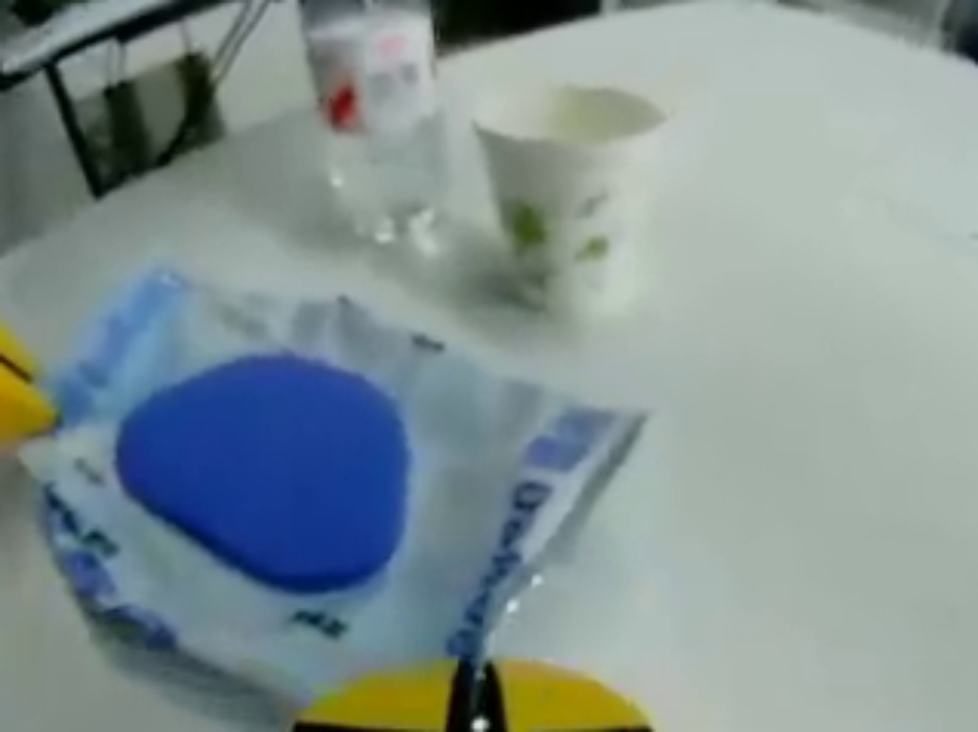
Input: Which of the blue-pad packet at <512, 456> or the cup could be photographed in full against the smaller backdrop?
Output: The cup.
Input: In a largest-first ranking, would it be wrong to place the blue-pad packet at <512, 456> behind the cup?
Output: Yes.
